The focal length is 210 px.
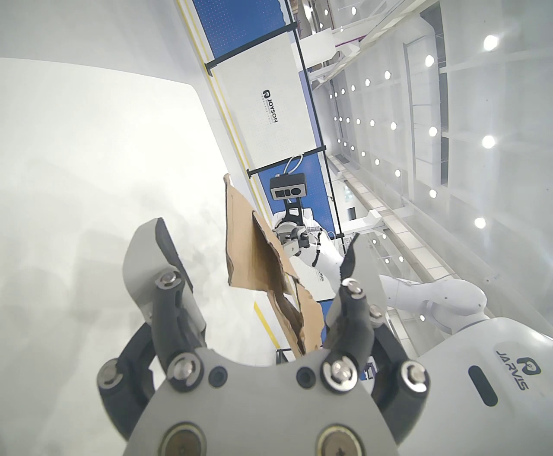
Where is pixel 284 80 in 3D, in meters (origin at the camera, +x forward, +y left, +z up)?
(2.516, -0.253, 1.897)

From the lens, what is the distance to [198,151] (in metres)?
0.49

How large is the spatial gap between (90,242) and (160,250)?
0.559 ft

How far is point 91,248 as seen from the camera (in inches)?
7.93

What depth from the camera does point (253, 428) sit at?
0.05m

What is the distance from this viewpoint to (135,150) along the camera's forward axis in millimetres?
292

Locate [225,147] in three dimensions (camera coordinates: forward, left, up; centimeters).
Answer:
(253.2, 48.0, 104.2)

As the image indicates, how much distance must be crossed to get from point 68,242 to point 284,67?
3.07 meters

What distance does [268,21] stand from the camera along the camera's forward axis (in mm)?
2243

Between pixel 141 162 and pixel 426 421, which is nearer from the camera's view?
pixel 141 162

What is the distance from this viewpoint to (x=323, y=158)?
297.7 centimetres

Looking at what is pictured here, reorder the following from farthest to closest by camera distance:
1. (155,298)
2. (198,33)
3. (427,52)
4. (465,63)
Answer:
1. (427,52)
2. (465,63)
3. (198,33)
4. (155,298)

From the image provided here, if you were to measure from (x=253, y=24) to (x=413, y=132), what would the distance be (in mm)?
4556

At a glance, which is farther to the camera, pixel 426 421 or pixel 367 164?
pixel 367 164

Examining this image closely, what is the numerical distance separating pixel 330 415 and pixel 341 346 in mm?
22

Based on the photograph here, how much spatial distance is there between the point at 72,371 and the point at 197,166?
0.41 meters

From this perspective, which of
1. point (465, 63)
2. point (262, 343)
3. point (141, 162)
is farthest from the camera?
point (465, 63)

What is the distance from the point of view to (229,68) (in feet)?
8.33

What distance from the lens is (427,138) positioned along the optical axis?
14.861 feet

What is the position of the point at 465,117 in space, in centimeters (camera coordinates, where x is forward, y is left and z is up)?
(352.9, -372.8, 213.1)

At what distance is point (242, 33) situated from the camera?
232.8cm

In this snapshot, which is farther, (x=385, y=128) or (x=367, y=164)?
(x=367, y=164)

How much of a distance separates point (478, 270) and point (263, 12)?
5.71 meters
